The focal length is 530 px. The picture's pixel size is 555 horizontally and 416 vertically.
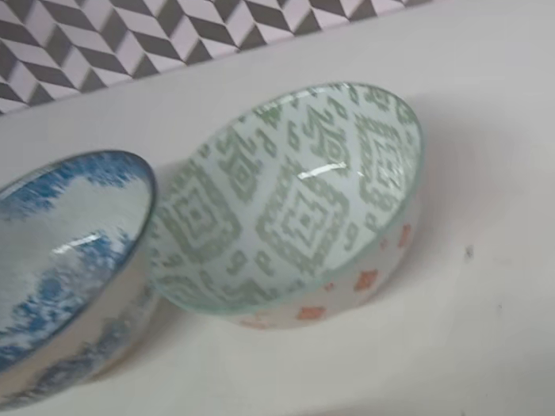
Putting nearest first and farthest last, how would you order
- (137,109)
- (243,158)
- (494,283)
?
1. (494,283)
2. (243,158)
3. (137,109)

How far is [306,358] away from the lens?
23.4 centimetres

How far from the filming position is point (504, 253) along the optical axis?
0.218m

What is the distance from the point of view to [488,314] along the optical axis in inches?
8.03

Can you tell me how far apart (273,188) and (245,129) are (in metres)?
0.030

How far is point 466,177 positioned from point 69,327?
6.75 inches

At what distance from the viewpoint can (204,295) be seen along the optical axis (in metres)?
0.234

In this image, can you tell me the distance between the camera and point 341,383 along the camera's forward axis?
21.9 cm

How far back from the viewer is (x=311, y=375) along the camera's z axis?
227 mm

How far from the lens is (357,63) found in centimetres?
36.8

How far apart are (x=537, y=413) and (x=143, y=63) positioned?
42.7 cm

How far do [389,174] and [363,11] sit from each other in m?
0.232

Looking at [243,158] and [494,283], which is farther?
[243,158]

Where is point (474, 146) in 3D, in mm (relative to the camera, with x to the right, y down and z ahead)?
(103, -29, 267)

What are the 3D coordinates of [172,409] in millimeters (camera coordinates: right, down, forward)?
(-37, 76, 250)

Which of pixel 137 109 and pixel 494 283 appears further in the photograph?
pixel 137 109

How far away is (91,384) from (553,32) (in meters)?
0.304

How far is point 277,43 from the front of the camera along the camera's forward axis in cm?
42.7

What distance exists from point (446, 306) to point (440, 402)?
0.037 meters

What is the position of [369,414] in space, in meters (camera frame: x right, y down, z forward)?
(0.036, 0.072, 0.205)

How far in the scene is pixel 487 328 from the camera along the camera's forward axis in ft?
0.661

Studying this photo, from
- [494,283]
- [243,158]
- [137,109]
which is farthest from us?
[137,109]
